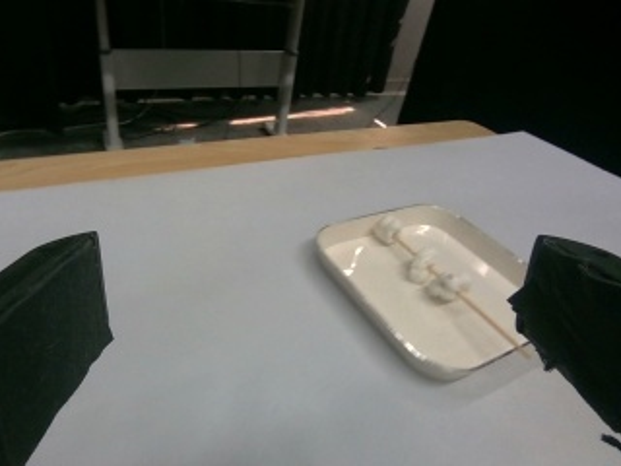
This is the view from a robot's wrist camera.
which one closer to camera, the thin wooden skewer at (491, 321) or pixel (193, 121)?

thin wooden skewer at (491, 321)

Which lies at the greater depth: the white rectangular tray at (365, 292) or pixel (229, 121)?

pixel (229, 121)

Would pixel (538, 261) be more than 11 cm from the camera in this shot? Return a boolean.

False

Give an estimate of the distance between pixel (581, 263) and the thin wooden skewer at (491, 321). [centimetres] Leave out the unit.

24.3

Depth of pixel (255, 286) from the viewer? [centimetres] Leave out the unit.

29.2

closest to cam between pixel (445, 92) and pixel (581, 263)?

pixel (581, 263)

